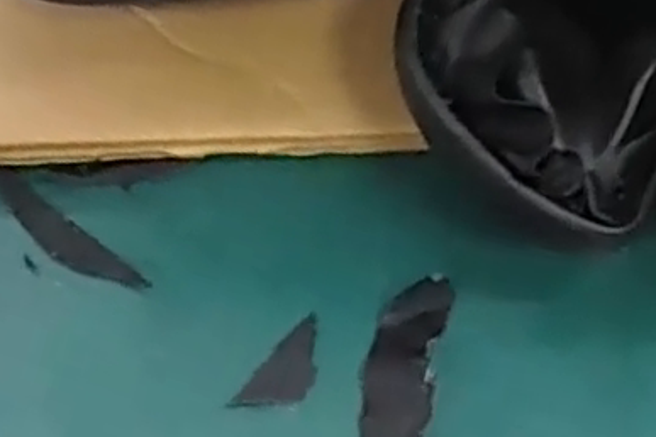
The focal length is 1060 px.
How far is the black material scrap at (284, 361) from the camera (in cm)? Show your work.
Opposite edges: (313, 313), (233, 408)
True size ≈ 4.0 cm
Size in pixels = √((313 − 233)² + (408 − 313)²) = 124 px
Distance from the camera = focal length × true size / size in pixels = 1060 × 4.0 / 124 = 34.2 cm
